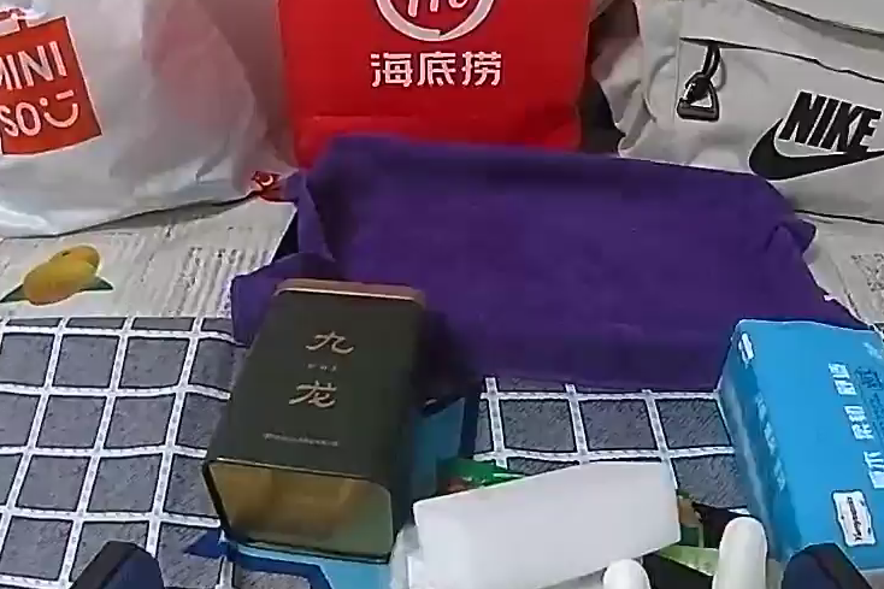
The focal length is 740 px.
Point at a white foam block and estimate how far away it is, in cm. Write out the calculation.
Location: (548, 526)
Opposite edges: (414, 563), (675, 499)
Apparent span = √((675 − 414)² + (563 − 499)²) = 269 px
True span ≈ 9.2 cm
Distance = focal length × true span ÷ apparent span = 740 × 9.2 ÷ 269 = 25.3 cm
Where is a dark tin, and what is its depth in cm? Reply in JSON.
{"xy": [317, 423], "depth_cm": 29.4}
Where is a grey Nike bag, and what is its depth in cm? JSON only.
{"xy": [789, 102], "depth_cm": 52.0}
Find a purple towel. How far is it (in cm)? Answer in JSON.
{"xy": [548, 259], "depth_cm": 48.9}
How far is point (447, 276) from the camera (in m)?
0.47
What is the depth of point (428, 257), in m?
0.48
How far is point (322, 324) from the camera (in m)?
0.34
